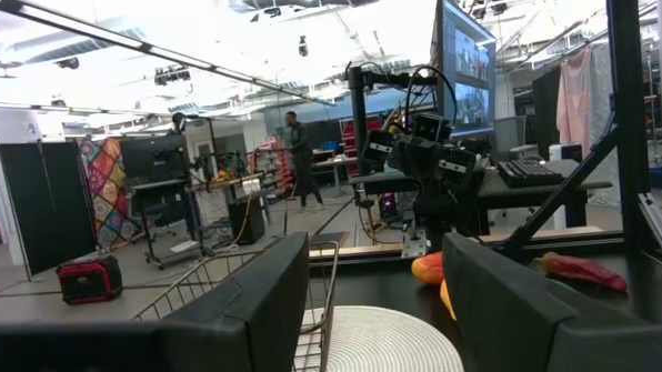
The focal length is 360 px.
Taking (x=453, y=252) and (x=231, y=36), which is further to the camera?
(x=231, y=36)

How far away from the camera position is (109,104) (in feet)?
15.443

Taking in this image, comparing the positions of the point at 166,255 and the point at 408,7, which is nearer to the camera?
the point at 166,255

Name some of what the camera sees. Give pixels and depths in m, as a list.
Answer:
- mat (373, 342): 0.406 m

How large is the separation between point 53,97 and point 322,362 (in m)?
5.461

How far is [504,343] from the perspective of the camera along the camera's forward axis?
0.070 metres

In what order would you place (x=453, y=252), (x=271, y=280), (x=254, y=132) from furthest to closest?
(x=254, y=132)
(x=453, y=252)
(x=271, y=280)

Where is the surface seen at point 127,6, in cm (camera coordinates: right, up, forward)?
(-206.5, 182.8, 368.2)

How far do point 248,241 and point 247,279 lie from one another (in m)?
3.628

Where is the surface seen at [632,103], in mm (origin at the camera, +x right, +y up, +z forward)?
(490, 134, 559)

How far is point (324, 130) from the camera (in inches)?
186.51

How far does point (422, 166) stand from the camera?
51.1cm

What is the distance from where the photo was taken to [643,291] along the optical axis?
391 millimetres

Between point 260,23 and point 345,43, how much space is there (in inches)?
42.63

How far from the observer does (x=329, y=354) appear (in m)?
0.403

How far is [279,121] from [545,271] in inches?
187.60

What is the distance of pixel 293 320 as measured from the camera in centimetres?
8.2

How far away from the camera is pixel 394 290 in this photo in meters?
0.507
